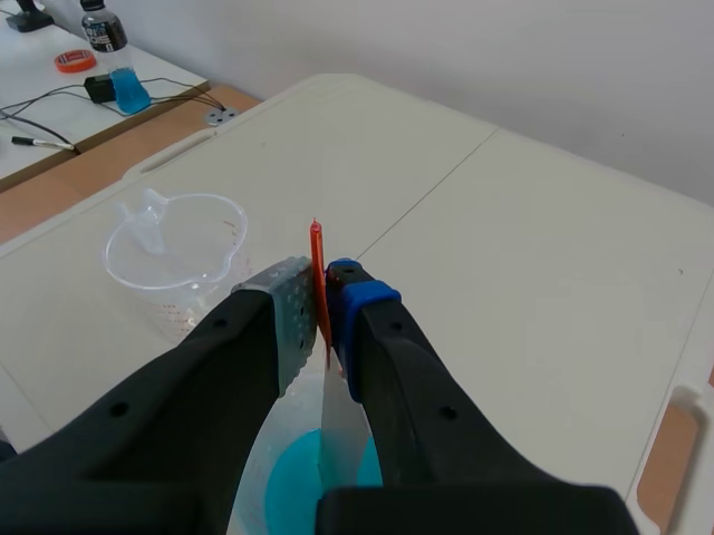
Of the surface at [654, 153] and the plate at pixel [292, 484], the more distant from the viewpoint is the surface at [654, 153].
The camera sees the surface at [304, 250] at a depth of 40.5 cm.
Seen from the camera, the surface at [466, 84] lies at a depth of 67.0 cm.
